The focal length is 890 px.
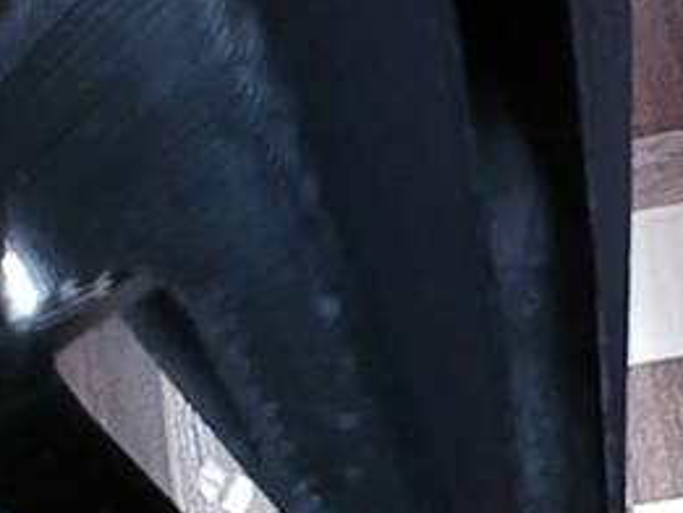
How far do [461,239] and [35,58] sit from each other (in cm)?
2.4

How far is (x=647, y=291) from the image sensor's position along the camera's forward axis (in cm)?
18.7

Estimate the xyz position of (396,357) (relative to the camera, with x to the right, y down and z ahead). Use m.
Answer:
(0.003, 0.005, 0.043)

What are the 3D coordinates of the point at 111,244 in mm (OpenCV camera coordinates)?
(-11, -1, 43)

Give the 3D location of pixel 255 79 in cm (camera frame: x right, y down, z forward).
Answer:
(-0.4, -0.7, 3.6)

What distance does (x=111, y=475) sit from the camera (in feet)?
0.244

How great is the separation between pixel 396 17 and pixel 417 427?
0.069 feet

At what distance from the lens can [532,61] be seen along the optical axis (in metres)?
0.071

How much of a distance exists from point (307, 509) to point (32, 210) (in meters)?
0.022

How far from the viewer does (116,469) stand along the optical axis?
75 millimetres

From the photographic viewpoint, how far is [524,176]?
0.073 metres

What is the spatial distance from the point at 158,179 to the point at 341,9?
11mm

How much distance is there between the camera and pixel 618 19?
0.258ft

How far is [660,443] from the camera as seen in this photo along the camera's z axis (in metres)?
0.179

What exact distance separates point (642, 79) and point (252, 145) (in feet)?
0.683

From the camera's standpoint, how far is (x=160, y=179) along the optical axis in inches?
1.57

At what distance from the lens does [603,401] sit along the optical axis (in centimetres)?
7.3
